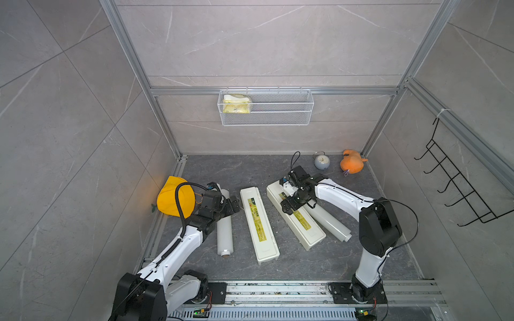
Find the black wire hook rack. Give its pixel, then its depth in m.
(484, 214), 0.589 m
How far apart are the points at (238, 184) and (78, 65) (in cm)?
76.5
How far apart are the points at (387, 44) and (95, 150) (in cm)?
118.3
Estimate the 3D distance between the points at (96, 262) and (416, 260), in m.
1.278
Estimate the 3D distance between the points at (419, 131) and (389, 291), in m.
0.682
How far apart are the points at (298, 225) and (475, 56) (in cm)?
82.5
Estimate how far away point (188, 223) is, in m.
0.585
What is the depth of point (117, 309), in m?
0.404
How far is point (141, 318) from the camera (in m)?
0.394
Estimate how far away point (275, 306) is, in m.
0.731
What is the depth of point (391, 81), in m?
0.922
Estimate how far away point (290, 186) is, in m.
0.839
